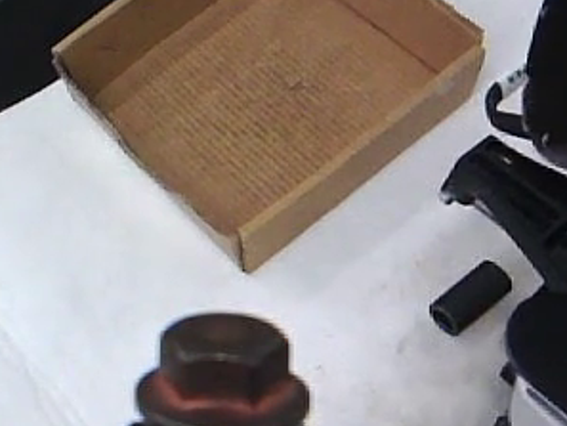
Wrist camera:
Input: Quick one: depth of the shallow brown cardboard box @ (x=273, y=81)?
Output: approx. 50.3 cm
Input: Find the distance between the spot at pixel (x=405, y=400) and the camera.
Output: approx. 41.1 cm
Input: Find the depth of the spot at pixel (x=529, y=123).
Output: approx. 23.5 cm
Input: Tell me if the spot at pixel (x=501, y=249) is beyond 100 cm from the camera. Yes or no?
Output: no
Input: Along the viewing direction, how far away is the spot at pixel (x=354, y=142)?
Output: approx. 43.2 cm
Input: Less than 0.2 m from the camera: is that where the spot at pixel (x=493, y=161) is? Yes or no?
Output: no
